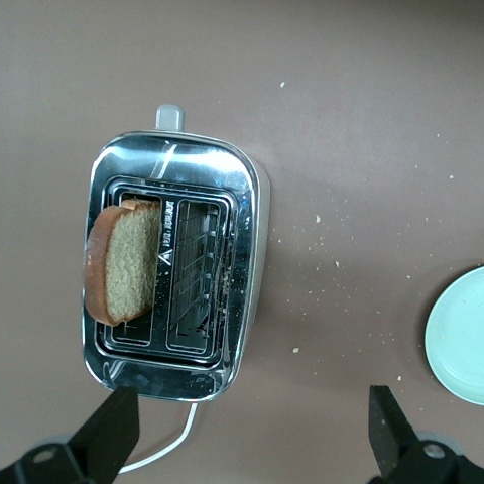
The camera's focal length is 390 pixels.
**How far should you strafe to line up with the slice? (in centimeters) A rough figure will do.**
left: 12

**From fingertips to the toaster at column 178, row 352, what's the distance? (in centimeters) A rough figure will do.**
21

**Along the approach direction, how far must the gripper still advance to reach the slice? (in centimeters) A rough figure will do.**
16

